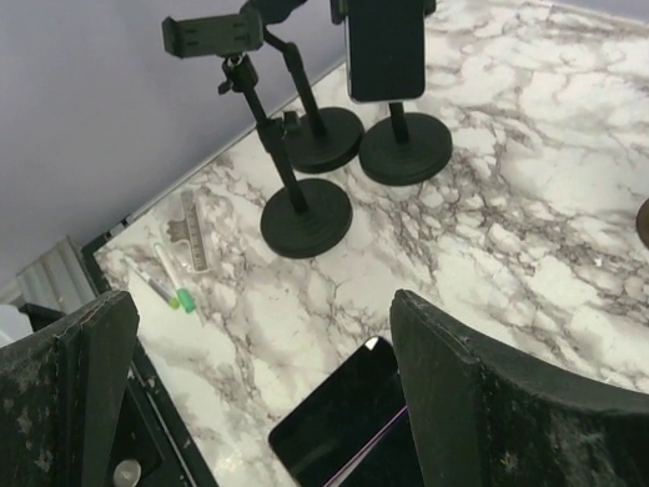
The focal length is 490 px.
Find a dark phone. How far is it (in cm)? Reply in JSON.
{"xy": [343, 416], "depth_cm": 43.7}
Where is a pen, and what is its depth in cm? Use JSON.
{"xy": [185, 299], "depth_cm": 58.1}
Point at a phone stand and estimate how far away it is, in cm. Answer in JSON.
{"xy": [323, 145], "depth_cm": 63.7}
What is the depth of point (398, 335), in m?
0.139
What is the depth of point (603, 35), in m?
0.608
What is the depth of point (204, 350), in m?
0.537
